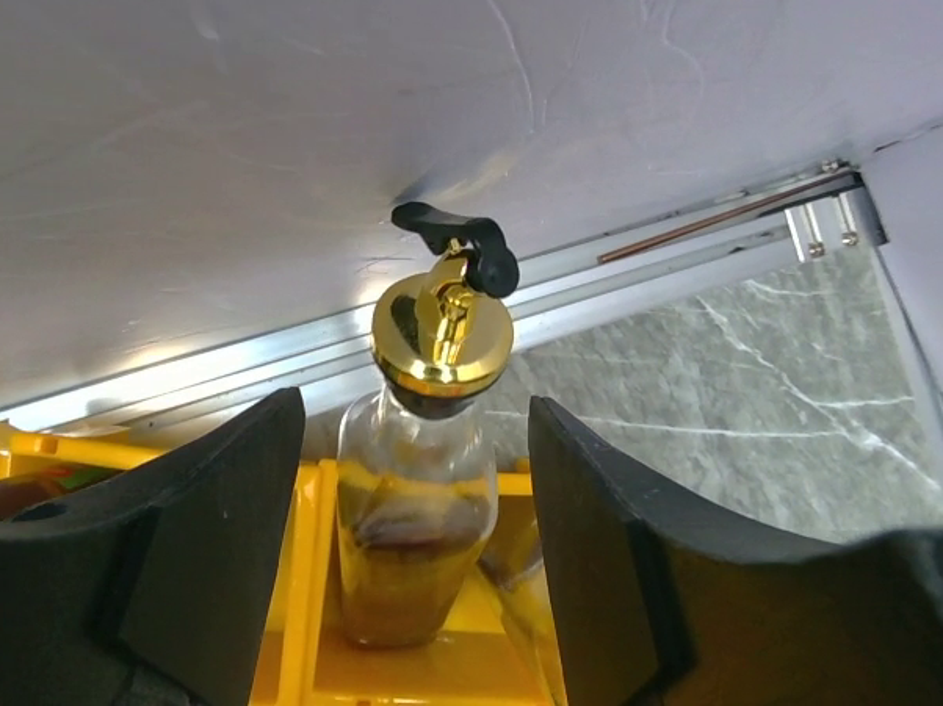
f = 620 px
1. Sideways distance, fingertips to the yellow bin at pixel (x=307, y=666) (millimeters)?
Roughly 56 mm to the left.
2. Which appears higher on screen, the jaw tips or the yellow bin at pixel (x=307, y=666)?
The jaw tips are higher in the frame.
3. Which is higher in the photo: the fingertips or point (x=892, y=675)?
In the photo, the fingertips appear higher than point (x=892, y=675).
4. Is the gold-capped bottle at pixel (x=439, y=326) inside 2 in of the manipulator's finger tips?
Yes.
